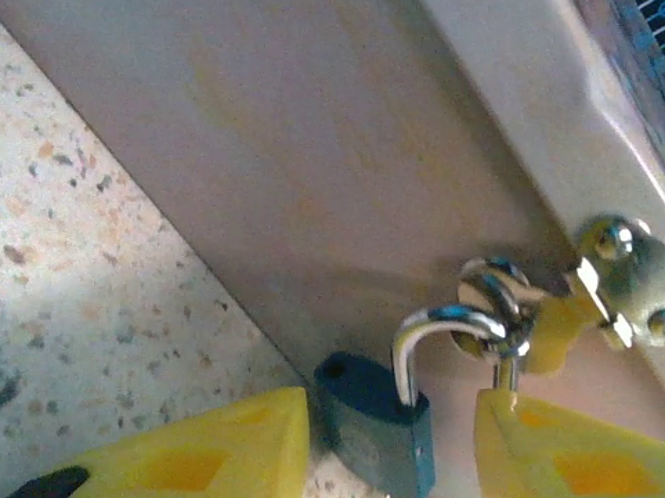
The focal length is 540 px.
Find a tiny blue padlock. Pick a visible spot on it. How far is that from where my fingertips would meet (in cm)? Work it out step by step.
Where the fingertips would meet: pixel (390, 417), depth ≈ 9.3 cm
Tiny blue padlock: pixel (380, 437), depth ≈ 10.1 cm
Ahead = object depth − fingertip depth = 10.1 − 9.3 = 0.8 cm
Right of the fingertips ≈ -0.2 cm
Down from the fingertips ≈ 0.7 cm
Total distance = √(ahead² + right² + down²) = √(0.8² + (-0.2)² + 0.7²) = 1.1 cm
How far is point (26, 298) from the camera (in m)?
0.087
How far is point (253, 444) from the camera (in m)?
0.071
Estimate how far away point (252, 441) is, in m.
0.071
